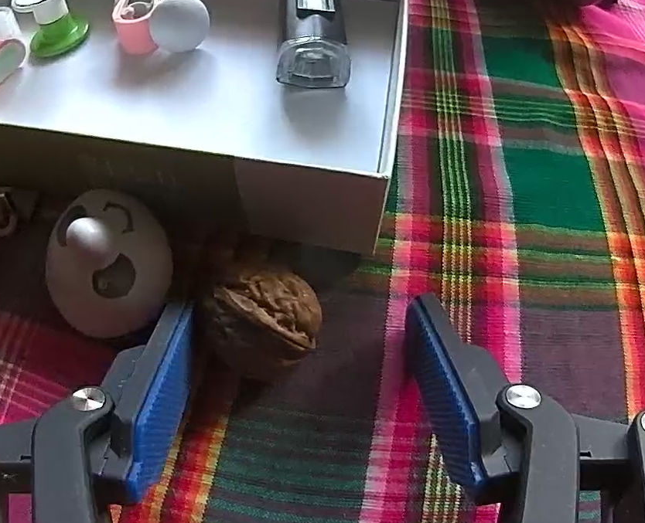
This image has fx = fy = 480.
In camera coordinates, pixel x=56, y=324 has a depth of 125 millimeters.
From the viewpoint, pixel x=298, y=216 is farther than pixel x=449, y=504 by approximately 20 millimeters.
The range from the camera to pixel x=626, y=433 is 73 millimeters.
The range from the camera to pixel x=329, y=264 is 138 millimeters.
Seen from the camera, pixel x=411, y=39 lies further off than pixel x=402, y=343 by about 67 millimeters.
A string stretched from pixel x=56, y=324 to pixel x=411, y=39 would measure 182 millimeters.
The actual distance between pixel x=402, y=343 and pixel x=626, y=433 is close to 65 millimeters.
Pixel x=298, y=216 and pixel x=449, y=504 are 85 millimeters apart.
